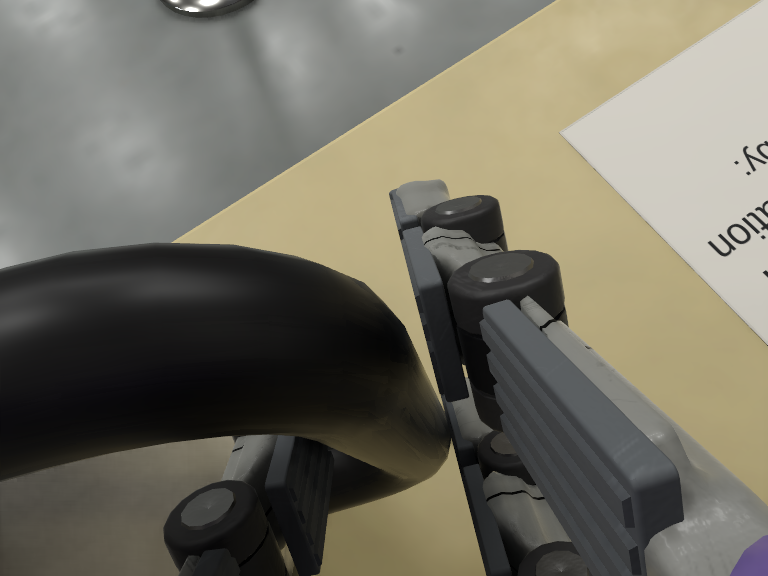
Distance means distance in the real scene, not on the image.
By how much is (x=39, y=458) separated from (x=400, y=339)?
4.7 cm

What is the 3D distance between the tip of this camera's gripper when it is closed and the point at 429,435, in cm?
2.1

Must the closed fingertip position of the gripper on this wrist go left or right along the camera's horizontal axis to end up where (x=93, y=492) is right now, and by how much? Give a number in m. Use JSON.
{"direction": "left", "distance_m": 0.055}

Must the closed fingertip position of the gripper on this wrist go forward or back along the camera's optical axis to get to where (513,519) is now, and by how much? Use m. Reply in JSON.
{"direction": "back", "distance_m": 0.028}

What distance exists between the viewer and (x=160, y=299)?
0.066 metres

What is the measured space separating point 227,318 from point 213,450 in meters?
0.119

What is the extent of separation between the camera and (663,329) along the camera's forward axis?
0.293m

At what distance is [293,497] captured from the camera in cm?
10.2

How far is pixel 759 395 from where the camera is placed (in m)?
0.276

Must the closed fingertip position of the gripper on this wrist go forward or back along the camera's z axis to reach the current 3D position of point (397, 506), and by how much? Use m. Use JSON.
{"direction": "forward", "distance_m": 0.135}

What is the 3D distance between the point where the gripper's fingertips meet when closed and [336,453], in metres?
0.055

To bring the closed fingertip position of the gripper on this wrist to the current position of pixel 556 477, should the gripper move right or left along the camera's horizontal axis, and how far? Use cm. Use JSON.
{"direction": "right", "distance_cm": 1.8}

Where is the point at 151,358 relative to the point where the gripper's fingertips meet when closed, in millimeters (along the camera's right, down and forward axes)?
(-23, -13, -81)

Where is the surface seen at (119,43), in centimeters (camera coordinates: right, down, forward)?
(-61.0, -56.4, 146.7)

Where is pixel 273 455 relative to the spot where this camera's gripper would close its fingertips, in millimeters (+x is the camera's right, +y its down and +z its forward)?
(-18, 8, -37)

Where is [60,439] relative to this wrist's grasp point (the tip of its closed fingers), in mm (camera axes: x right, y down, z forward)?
(-33, -5, -80)

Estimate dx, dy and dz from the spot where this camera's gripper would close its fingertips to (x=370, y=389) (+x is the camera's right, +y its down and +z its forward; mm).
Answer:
(-1, -7, -62)

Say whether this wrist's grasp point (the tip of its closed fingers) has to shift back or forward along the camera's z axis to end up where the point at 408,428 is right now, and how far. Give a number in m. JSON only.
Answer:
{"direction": "back", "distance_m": 0.036}

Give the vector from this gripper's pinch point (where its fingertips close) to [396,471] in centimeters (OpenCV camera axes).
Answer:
(0.3, 2.2, 0.1)
